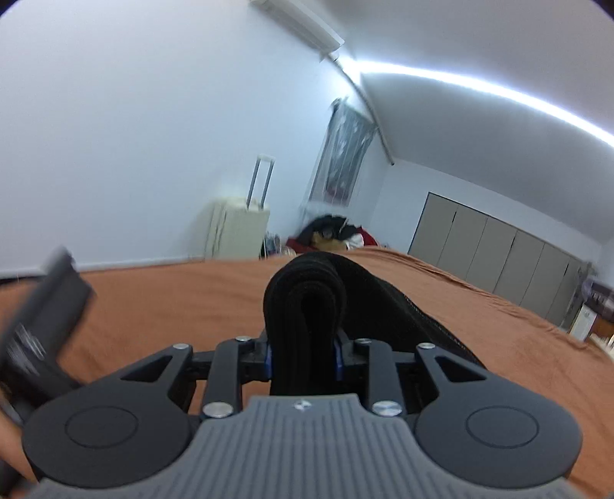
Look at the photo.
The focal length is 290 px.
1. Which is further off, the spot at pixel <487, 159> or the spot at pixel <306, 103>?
spot at pixel <487, 159>
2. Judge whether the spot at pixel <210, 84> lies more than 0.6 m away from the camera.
Yep
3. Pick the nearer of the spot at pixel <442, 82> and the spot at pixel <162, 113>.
spot at pixel <162, 113>
